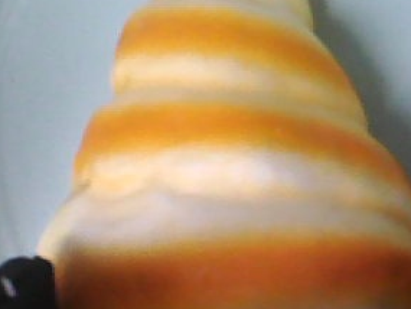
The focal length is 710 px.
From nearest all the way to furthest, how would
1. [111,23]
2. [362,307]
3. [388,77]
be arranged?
1. [362,307]
2. [388,77]
3. [111,23]

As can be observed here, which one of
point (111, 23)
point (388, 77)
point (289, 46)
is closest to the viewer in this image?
point (289, 46)

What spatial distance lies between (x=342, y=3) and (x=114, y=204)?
0.275 feet

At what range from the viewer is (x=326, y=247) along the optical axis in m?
0.111

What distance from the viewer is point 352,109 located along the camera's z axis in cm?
13.8

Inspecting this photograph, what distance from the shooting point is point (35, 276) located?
10.8cm

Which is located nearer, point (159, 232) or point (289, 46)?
point (159, 232)

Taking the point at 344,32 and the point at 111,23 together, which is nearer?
the point at 344,32

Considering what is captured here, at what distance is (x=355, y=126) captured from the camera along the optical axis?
0.134m

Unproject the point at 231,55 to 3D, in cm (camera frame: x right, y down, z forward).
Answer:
(0.5, -1.9, 13.7)

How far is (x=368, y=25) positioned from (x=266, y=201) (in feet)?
0.237

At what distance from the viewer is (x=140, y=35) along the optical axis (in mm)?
149

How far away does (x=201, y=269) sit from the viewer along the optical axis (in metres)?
0.111

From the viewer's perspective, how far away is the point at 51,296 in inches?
4.51

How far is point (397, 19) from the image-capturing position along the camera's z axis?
0.166m

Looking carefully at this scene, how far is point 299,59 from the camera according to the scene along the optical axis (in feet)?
0.451

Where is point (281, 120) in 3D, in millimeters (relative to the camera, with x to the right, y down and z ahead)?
(14, -6, 125)

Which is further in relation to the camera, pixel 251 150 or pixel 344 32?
pixel 344 32

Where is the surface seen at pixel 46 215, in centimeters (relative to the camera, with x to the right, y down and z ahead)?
(-4.5, 1.7, 20.5)

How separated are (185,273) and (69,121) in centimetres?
10.6

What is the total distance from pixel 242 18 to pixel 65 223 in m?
0.053

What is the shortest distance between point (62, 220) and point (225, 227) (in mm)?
32

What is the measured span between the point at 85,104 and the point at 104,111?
68 millimetres
